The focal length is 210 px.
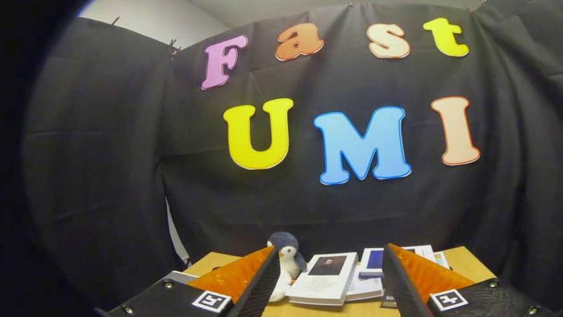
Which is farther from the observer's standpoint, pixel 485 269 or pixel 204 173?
pixel 204 173

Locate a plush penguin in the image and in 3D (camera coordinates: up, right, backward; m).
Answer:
[287, 263], at (-0.399, -0.001, -0.635)

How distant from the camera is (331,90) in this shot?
822 millimetres

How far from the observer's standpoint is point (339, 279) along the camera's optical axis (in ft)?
1.640

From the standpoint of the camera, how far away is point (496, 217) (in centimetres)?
50.3

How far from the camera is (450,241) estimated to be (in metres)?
0.591

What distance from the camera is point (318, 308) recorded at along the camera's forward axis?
1.542 ft

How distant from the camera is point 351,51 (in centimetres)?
79.9

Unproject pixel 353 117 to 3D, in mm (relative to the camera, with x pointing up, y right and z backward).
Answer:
(186, 272, -780)

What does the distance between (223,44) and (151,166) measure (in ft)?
3.014

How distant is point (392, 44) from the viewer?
725 millimetres

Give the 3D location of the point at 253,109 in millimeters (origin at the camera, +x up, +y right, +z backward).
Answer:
(259, -136, -965)

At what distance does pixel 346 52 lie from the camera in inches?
31.81

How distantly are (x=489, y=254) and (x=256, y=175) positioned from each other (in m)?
1.150

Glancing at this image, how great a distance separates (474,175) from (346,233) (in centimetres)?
58.4

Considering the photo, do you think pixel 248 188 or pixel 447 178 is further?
pixel 248 188

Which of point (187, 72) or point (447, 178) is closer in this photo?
point (447, 178)

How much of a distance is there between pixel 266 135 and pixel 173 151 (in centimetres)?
64.1
